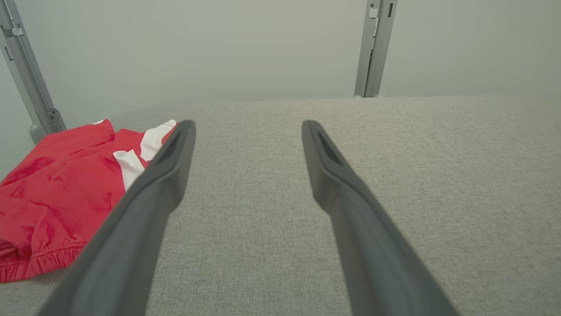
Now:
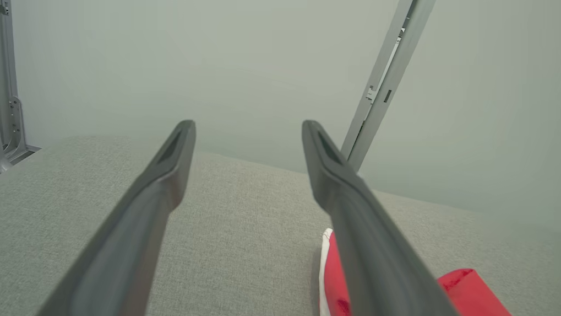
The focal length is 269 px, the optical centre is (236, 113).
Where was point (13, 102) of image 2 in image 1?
[52, 113]
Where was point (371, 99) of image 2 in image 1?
[375, 17]
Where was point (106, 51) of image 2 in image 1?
[117, 42]
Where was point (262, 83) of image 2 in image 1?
[265, 31]
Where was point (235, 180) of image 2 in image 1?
[259, 113]
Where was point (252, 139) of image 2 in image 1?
[270, 88]
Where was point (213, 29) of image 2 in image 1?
out of view
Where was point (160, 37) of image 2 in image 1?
[160, 15]
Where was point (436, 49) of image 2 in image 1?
out of view
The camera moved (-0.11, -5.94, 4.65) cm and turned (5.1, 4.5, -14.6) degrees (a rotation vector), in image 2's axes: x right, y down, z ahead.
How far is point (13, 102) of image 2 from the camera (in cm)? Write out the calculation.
Match in image 1: (52, 113)
Lens distortion: too large to triangulate
Depth ≈ 80.0 cm
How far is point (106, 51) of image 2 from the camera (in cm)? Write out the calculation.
Match in image 1: (117, 42)
Lens distortion: small
Without the rotation = (117, 42) rotated by (-5.1, -4.5, 14.6) degrees = (114, 34)
Disparity in y = 34 - 51 = -17 px
Pixels from centre = 34 - 113 = -79 px
Depth = (focal length * move down - pixels from centre * move ahead) / disparity = (269 * (-5.94) - (-79) * 4.65) / (-17) = (-1597.86 - (-367.35)) / (-17) = -1230.51 / (-17) = 72.4 cm
